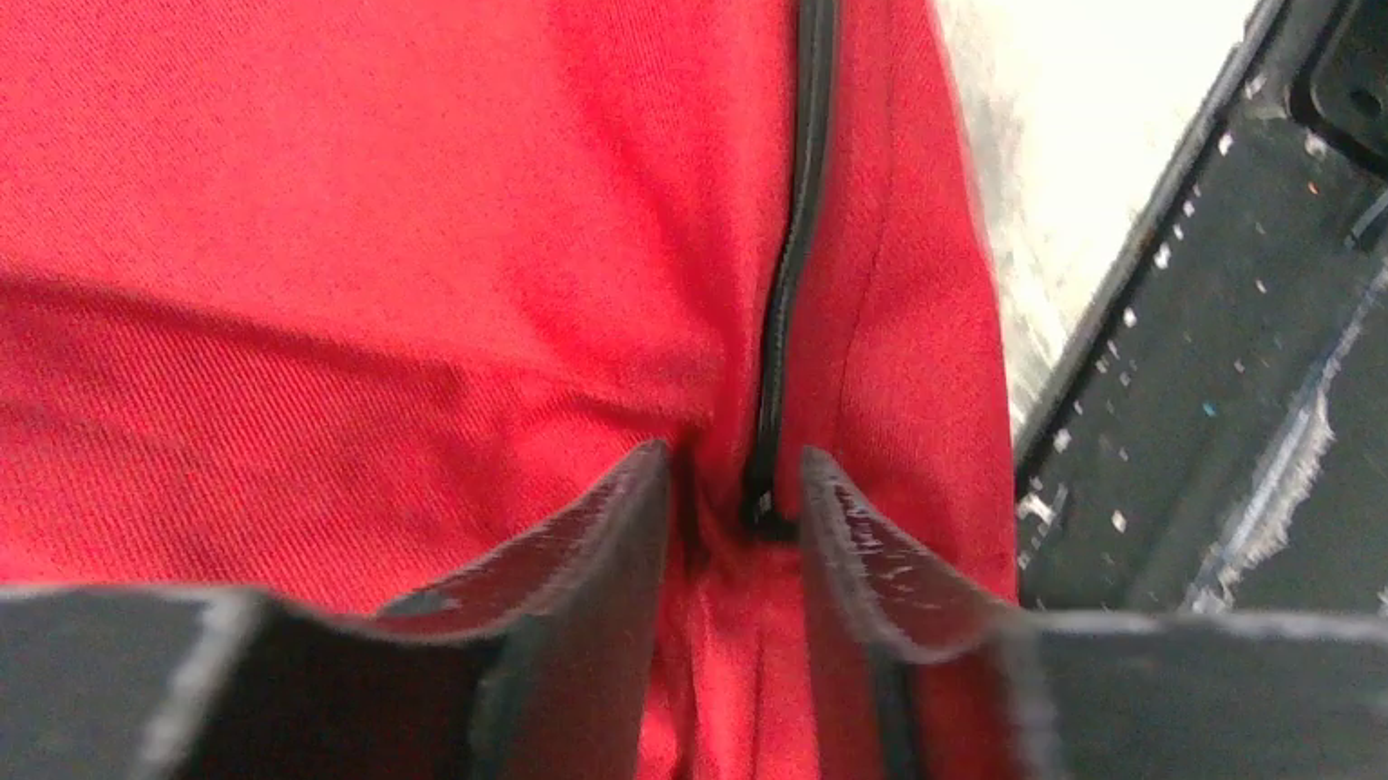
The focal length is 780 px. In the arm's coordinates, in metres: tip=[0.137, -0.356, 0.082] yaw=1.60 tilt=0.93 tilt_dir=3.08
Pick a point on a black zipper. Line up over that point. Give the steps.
Black zipper: at (764, 522)
Going straight down, the gripper lands at: (726, 455)
Offset right in the picture ≈ 0.009 m
Offset up in the picture ≈ -0.015 m
Picture right, in the arm's axes = (cos(yaw), sin(yaw)) = (cos(1.60), sin(1.60)) = (-0.029, 1.000)
Picture up, in the arm's axes = (-sin(yaw), cos(yaw)) = (-1.000, -0.029)
Move = offset right · picture right + offset up · picture up = 0.009 · (-0.029, 1.000) + (-0.015) · (-1.000, -0.029) = (0.015, 0.009) m
New position = tip + move = (0.137, -0.356) + (0.015, 0.009) = (0.152, -0.347) m
Length of the move = √(0.015² + 0.009²) = 0.017 m
Lined up to begin with (within 0.02 m)? 0.017 < 0.02, so yes
